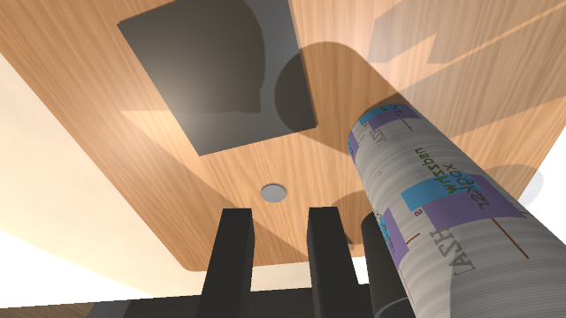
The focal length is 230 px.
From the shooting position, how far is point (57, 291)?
321 millimetres

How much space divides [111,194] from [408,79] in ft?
0.83

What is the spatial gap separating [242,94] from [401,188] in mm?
106

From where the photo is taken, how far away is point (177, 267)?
0.28 metres

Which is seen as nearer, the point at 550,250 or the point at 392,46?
the point at 550,250

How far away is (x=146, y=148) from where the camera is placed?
0.573ft

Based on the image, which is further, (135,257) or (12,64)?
(135,257)

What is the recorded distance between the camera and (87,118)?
15.9 cm

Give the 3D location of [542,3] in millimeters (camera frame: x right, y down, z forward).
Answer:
(136, -82, 119)

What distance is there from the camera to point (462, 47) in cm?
13.2

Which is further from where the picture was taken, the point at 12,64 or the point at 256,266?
the point at 256,266

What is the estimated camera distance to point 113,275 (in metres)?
0.29

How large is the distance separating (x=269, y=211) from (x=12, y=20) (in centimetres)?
20.6

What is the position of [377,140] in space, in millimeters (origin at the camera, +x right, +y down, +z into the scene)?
(53, -11, 129)

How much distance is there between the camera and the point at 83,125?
163 mm

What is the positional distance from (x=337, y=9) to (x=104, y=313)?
76.65 inches

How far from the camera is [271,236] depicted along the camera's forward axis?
242 millimetres
